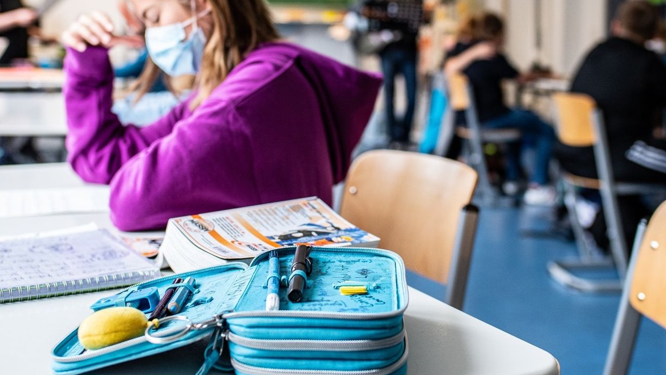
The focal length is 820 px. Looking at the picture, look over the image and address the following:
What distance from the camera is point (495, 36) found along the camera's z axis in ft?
16.7

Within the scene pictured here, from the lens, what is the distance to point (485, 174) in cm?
476

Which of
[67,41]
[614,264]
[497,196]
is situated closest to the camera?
[67,41]

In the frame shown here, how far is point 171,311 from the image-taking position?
0.77 m

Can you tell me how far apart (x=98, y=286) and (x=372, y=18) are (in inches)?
219

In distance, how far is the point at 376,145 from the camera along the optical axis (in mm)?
6705

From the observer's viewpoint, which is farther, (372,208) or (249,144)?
(372,208)

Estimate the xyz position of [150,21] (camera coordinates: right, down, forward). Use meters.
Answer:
(-0.33, -0.30, 1.47)

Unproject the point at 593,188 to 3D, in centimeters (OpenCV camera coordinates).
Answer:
(107, 0, 335)

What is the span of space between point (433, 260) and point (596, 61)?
228 centimetres

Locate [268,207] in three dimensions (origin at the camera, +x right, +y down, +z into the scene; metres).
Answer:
(-0.09, 0.03, 1.13)

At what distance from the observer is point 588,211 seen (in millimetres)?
3371

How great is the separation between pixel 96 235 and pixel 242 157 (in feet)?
0.77

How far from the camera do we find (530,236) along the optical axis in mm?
3888

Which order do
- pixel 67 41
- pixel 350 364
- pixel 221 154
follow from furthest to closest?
pixel 67 41
pixel 221 154
pixel 350 364

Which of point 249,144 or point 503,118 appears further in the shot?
point 503,118

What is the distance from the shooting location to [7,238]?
1.12 metres

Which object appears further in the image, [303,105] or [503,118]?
[503,118]

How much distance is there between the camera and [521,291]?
3.04 meters

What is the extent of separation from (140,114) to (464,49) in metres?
3.49

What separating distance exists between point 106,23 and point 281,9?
6.25m

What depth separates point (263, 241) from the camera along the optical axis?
1.00 meters

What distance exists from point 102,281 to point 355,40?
6.37 metres
